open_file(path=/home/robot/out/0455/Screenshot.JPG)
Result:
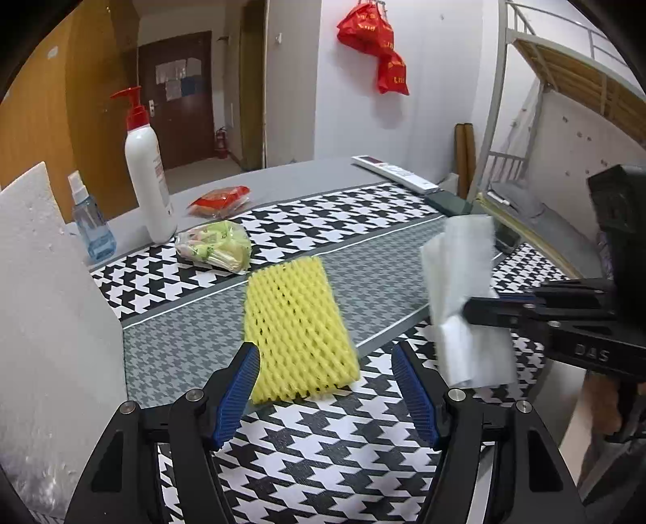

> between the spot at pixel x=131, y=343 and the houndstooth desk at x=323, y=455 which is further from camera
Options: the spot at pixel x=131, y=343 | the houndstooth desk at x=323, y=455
the spot at pixel x=131, y=343
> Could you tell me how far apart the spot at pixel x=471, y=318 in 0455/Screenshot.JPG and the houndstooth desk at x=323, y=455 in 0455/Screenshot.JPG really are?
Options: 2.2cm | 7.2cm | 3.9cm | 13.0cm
13.0cm
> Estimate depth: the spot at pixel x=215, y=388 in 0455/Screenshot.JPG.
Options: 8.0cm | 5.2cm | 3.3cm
8.0cm
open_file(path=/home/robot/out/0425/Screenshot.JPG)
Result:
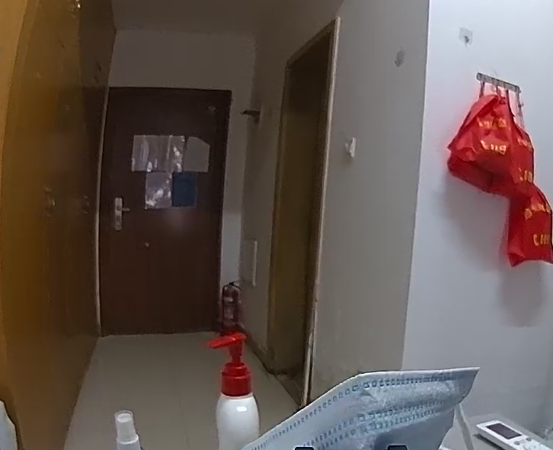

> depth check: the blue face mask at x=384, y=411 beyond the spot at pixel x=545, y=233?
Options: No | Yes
No
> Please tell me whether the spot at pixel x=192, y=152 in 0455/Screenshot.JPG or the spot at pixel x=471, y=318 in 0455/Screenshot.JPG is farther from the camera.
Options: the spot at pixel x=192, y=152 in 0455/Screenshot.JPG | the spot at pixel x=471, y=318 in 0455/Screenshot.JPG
the spot at pixel x=192, y=152 in 0455/Screenshot.JPG
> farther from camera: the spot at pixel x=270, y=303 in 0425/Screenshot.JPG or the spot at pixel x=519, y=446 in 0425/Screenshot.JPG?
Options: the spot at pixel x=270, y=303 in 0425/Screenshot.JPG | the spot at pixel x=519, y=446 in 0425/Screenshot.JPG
the spot at pixel x=270, y=303 in 0425/Screenshot.JPG
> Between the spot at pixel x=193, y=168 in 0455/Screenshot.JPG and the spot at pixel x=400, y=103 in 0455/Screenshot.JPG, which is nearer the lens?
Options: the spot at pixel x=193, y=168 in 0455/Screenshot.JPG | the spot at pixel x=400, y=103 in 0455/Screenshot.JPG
the spot at pixel x=400, y=103 in 0455/Screenshot.JPG
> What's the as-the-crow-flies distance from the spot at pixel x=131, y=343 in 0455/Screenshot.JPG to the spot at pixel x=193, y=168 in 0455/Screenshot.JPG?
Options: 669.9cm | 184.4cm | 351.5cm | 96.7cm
351.5cm
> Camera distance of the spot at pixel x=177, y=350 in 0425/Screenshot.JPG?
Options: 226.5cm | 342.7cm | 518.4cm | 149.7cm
342.7cm
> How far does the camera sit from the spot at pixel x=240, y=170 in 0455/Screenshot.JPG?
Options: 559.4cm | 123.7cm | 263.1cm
263.1cm
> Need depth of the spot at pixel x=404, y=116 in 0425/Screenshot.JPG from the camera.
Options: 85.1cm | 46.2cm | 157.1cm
157.1cm
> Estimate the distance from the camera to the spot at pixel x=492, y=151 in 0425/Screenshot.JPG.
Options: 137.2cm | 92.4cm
137.2cm
